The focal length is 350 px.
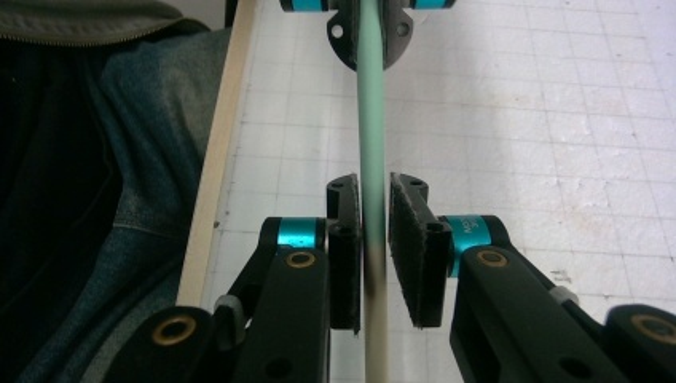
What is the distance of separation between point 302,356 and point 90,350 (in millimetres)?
249

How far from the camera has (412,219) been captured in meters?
0.081

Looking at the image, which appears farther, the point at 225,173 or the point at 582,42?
the point at 582,42

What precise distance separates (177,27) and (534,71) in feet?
1.055

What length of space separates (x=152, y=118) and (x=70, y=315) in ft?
0.489

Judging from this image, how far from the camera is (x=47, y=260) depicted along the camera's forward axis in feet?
0.700

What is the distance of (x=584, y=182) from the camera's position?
0.581 feet

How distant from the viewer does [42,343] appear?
21.6cm

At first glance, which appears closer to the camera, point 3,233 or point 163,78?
point 3,233

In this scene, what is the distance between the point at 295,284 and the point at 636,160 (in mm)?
209

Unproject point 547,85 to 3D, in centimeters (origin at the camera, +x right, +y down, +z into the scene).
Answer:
(12.1, -6.1, 19.9)

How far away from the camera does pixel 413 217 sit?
0.080m

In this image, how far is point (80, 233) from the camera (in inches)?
9.03

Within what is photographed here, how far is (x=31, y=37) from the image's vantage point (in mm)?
250

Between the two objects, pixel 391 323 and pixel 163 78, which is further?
pixel 163 78

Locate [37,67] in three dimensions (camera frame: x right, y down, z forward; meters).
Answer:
(-0.211, -0.086, 0.241)

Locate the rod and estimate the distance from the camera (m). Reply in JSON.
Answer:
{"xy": [370, 160], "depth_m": 0.093}

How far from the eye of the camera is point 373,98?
9.0 cm
